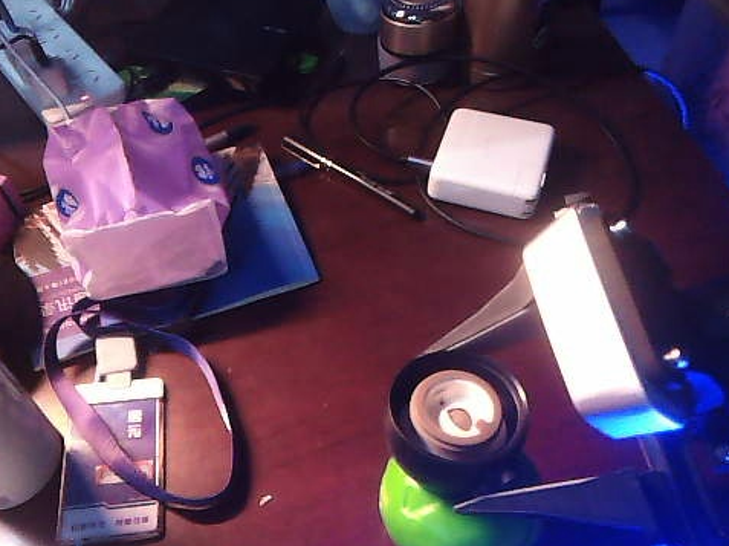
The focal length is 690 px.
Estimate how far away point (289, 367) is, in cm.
46.4
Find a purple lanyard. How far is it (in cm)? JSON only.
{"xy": [113, 465], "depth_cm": 42.1}
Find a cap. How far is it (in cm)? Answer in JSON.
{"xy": [457, 409], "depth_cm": 32.0}
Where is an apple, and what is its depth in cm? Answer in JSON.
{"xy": [451, 540], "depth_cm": 32.7}
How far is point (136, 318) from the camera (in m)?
0.478
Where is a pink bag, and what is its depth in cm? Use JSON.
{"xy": [136, 196], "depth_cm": 43.4}
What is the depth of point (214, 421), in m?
0.445
